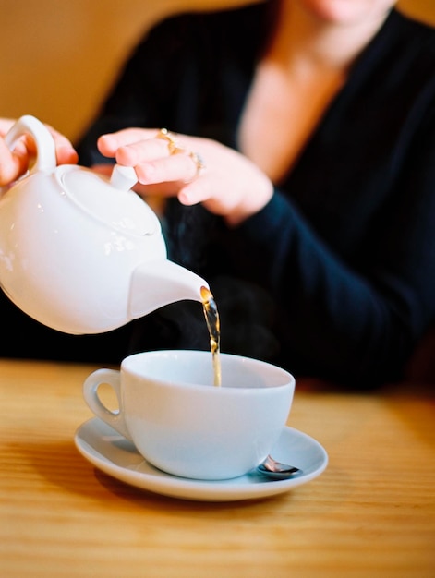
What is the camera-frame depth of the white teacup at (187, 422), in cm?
50.0
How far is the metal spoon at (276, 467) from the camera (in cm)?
55.2
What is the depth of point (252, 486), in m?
0.534
